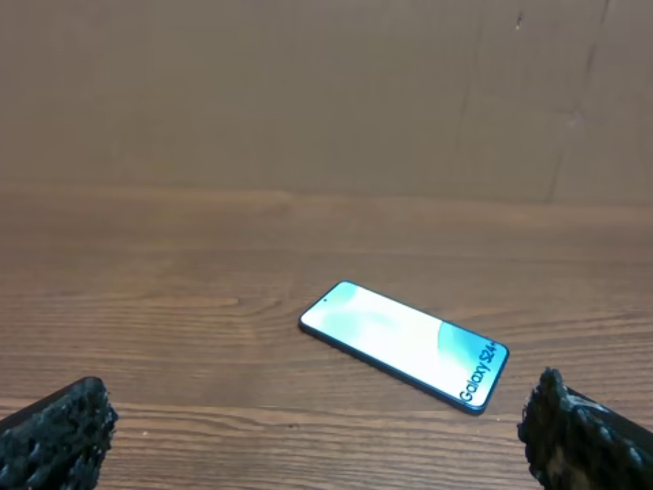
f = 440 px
**Question:** Along the viewing direction, how far away is the surface at (197,170)?
**Answer:** ~62.3 centimeters.

**Question:** Along the viewing direction, how far away is the surface at (479,27)?
**Answer:** ~53.2 centimeters.

**Question:** Along the viewing direction, how far away is the brown wall at pixel (297,94)?
**Answer:** ~57.2 centimeters.

